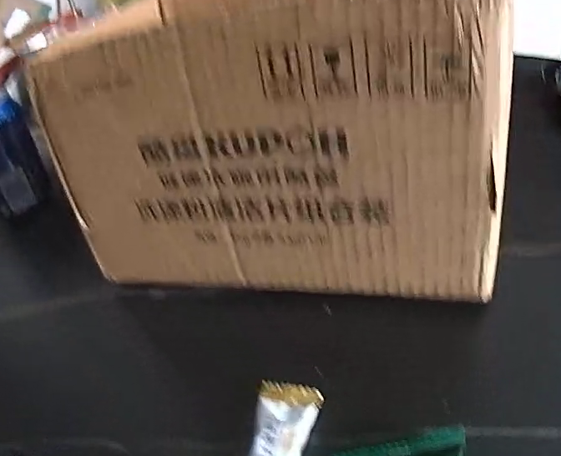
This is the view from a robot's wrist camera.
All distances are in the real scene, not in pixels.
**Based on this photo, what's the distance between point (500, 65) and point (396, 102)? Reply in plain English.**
About 1.6 inches apart.

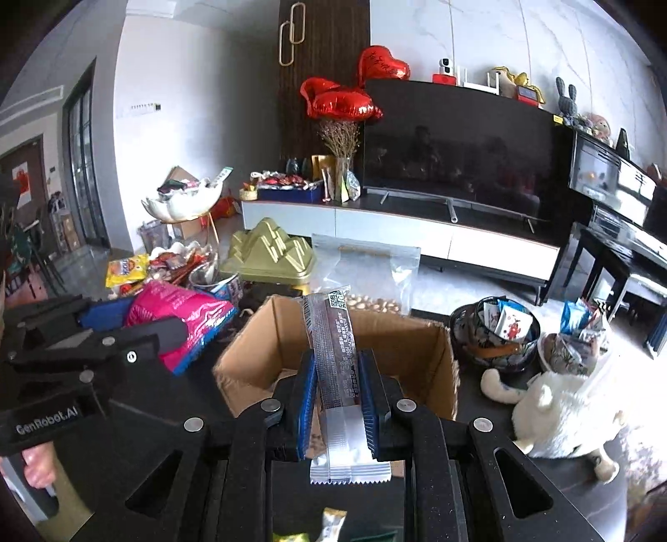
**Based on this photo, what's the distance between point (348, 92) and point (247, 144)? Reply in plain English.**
About 87.2 inches apart.

